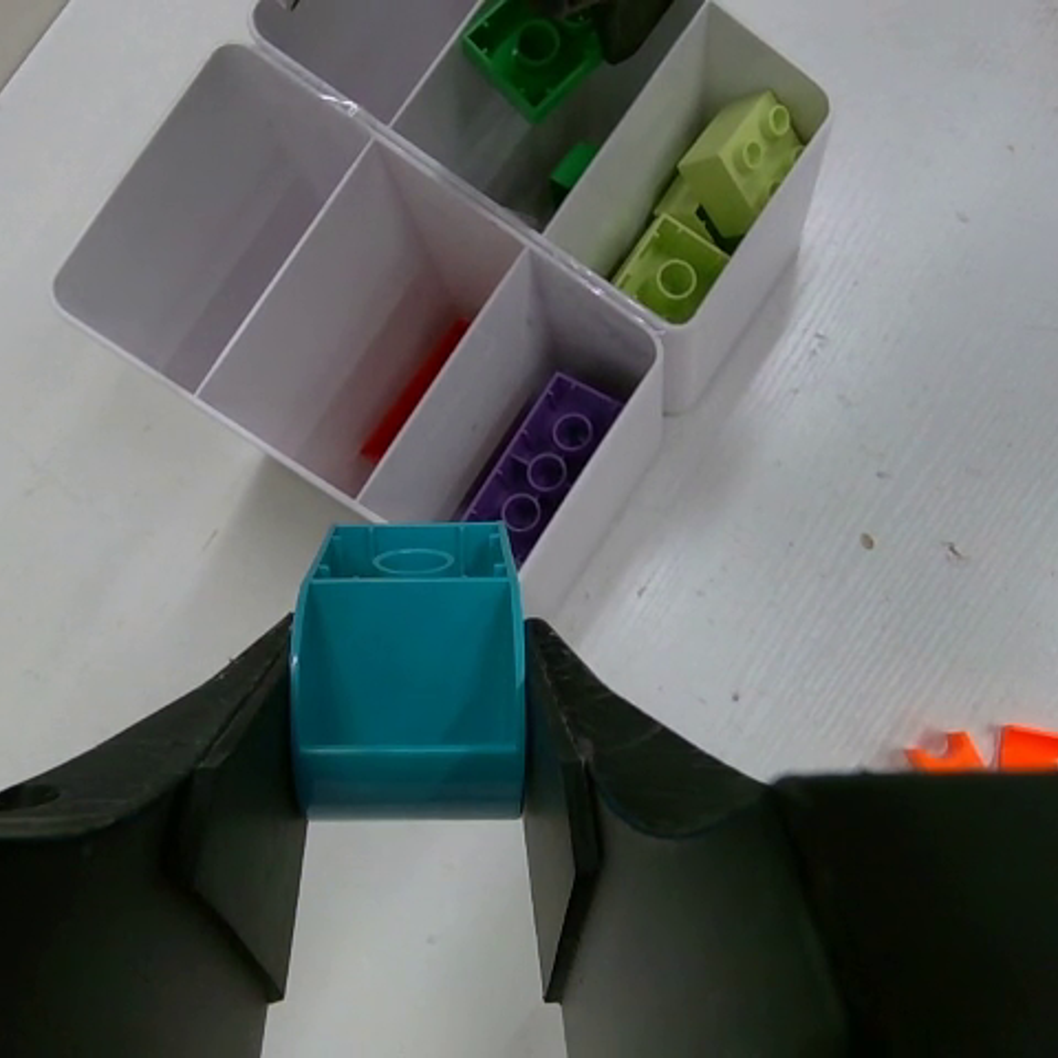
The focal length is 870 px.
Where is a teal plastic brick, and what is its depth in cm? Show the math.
Position in the image: (408, 618)
Endpoints: (292, 670), (523, 670)
Span in pixels = 523 - 292 = 231 px
Physical span: about 3.2 cm
Distance from the camera = focal length * physical span / span in pixels = 870 * 3.2 / 231 = 12.1 cm
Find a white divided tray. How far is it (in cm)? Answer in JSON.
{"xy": [336, 199], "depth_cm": 25.0}
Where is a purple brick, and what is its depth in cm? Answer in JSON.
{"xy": [565, 424], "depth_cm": 29.0}
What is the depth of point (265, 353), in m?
0.26
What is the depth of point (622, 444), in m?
0.27
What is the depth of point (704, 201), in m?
0.29
